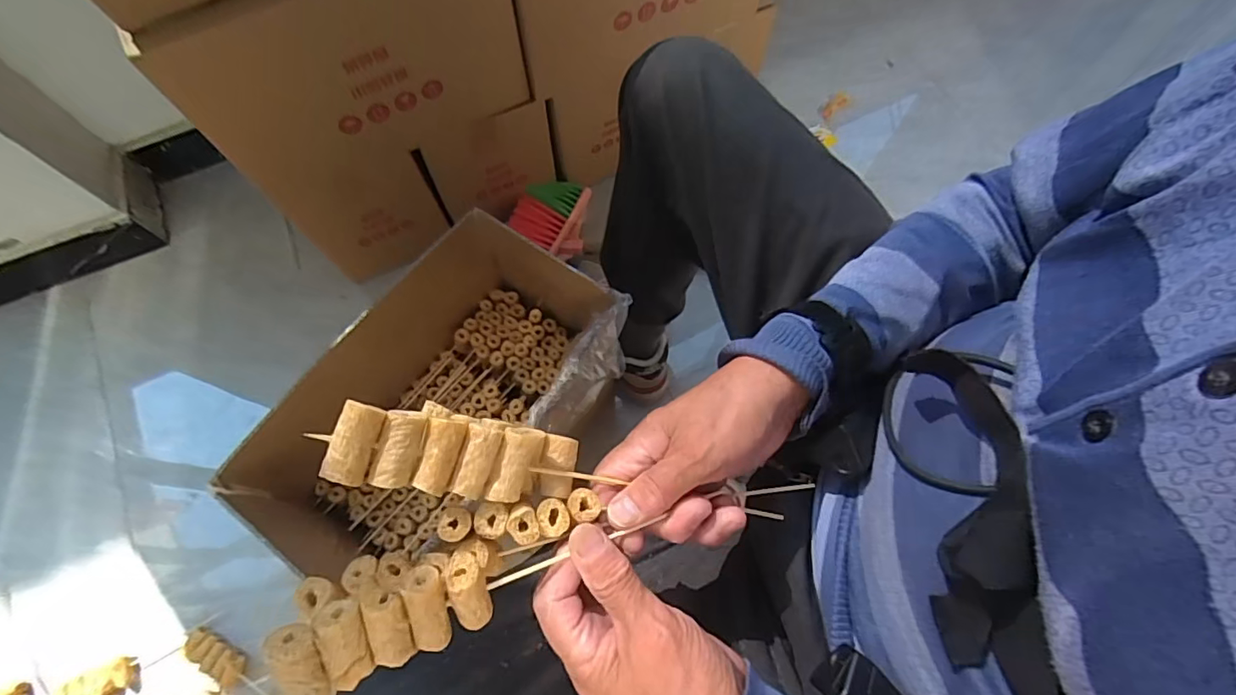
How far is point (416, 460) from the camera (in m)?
0.286
